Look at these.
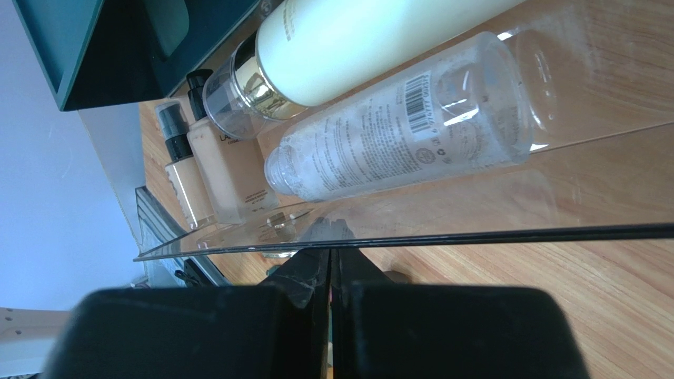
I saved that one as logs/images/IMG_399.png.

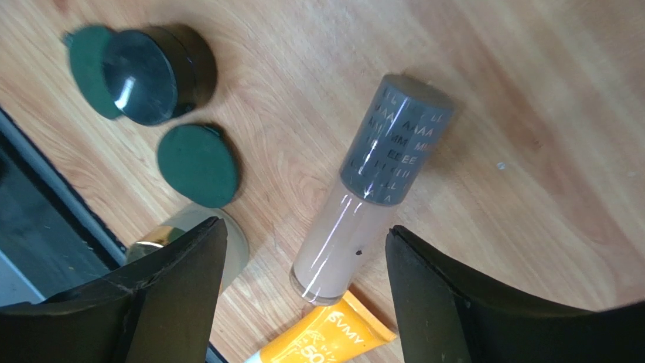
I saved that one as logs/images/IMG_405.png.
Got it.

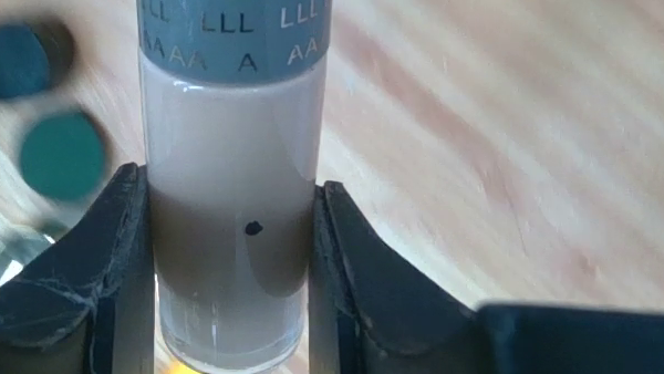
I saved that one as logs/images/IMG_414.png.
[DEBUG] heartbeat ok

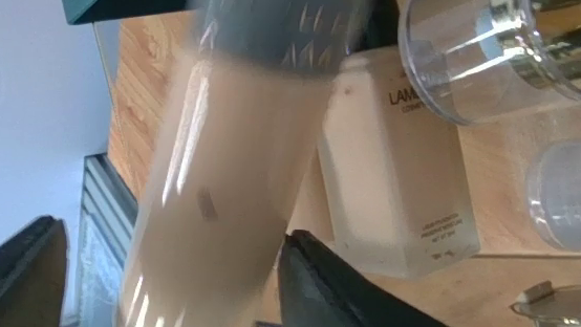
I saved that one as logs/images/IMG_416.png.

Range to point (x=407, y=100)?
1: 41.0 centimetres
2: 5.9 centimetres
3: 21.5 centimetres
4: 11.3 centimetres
3

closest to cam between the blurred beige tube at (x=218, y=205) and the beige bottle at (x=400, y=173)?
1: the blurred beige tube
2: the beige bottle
1

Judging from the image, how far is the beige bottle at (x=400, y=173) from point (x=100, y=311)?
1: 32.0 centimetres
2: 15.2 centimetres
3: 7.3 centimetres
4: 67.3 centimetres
4

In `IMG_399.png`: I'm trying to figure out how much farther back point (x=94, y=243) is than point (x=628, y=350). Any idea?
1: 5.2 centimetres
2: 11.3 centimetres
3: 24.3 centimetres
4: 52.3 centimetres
4

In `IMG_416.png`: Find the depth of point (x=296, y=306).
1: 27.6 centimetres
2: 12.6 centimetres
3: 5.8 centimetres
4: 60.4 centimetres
2

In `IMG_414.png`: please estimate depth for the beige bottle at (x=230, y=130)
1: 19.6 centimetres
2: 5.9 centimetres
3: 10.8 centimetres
3

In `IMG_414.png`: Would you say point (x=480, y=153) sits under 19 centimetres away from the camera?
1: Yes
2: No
2

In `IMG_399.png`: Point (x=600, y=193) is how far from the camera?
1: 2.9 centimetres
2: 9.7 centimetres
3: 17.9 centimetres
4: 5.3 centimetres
3

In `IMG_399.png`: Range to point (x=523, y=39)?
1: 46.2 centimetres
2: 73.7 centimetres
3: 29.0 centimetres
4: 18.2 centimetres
4

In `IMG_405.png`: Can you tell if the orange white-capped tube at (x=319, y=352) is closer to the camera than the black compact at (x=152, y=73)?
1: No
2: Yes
1

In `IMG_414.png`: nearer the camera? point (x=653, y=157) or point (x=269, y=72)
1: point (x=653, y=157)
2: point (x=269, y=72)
2

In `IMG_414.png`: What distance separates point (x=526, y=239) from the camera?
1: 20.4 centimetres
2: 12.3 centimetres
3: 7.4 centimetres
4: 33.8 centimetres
4

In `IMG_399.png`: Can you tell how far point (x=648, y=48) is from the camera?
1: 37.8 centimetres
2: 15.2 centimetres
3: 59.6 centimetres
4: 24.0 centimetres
2

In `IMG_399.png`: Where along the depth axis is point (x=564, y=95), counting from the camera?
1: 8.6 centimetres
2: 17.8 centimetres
2

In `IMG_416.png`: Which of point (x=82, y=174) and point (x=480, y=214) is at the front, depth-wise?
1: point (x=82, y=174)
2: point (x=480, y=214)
2

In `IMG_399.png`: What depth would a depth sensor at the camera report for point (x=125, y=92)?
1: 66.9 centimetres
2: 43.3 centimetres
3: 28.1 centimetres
3

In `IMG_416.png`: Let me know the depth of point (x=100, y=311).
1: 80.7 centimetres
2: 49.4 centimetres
1

